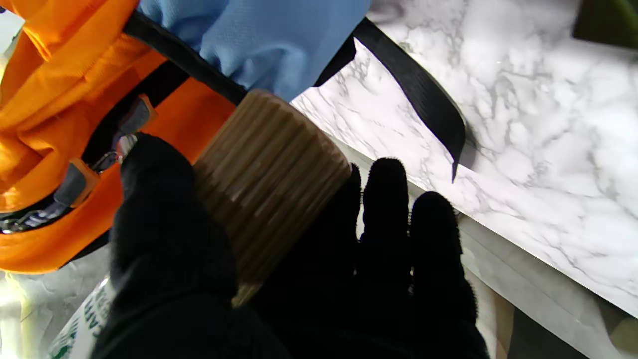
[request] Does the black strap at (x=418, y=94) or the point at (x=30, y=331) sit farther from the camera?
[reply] The point at (x=30, y=331).
